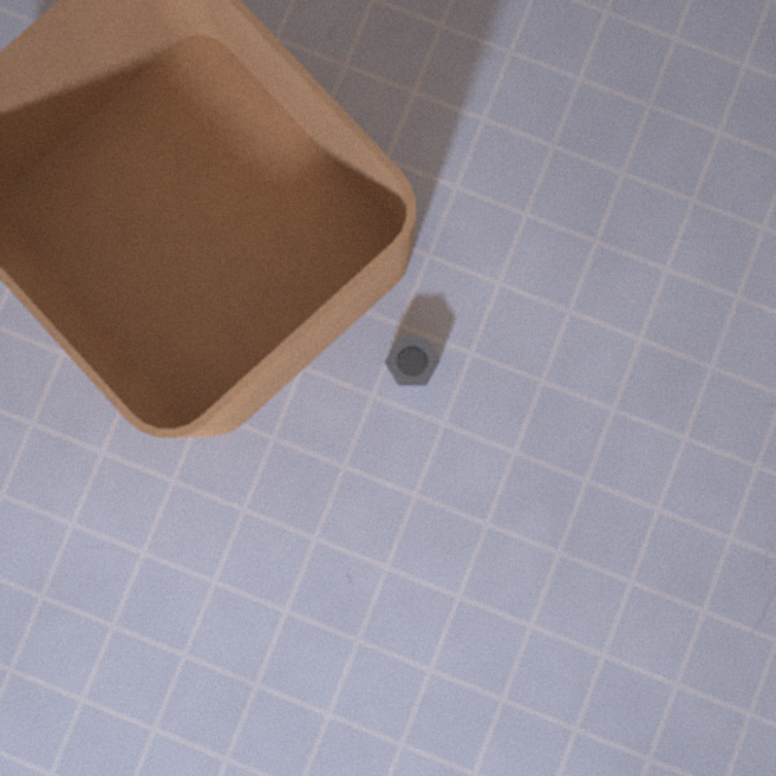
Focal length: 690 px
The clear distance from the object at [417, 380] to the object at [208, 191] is 1.7 centimetres.
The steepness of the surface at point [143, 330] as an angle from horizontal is 0 deg.
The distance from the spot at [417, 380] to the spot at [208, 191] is 11.6 centimetres.
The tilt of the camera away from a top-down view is 3 deg.
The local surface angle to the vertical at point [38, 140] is 0 deg.
